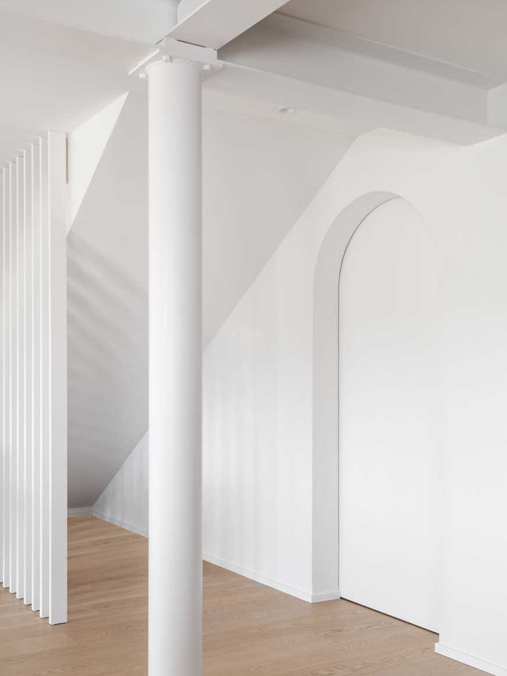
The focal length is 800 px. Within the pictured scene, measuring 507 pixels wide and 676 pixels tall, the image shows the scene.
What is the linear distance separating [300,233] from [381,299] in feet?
2.17

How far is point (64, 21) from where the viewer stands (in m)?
2.52

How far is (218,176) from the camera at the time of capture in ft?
14.3

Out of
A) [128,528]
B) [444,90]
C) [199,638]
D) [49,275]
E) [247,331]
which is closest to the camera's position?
[199,638]

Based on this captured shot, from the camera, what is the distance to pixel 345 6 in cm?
288

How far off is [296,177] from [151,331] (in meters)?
2.04

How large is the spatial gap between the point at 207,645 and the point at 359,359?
1.77 meters

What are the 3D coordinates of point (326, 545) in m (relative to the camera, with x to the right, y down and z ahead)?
(0.42, 1.21, 4.67)

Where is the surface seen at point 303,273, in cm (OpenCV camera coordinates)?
(29, -38, 474)

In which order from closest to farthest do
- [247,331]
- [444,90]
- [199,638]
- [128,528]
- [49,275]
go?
[199,638] < [444,90] < [49,275] < [247,331] < [128,528]

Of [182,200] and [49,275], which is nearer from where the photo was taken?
[182,200]

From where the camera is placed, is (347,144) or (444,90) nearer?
(444,90)

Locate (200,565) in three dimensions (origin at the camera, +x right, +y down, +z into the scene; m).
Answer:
(-0.19, 0.81, 2.82)

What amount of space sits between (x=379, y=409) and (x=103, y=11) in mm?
2654

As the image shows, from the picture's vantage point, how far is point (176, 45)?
9.03 ft

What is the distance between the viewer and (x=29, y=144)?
4397 millimetres

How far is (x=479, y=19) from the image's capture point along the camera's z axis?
3006 mm

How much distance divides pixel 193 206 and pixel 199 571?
1.28 metres

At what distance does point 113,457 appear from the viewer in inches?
265

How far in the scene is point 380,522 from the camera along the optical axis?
14.6ft

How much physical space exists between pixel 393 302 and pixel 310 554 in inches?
60.1

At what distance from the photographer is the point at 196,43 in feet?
9.14
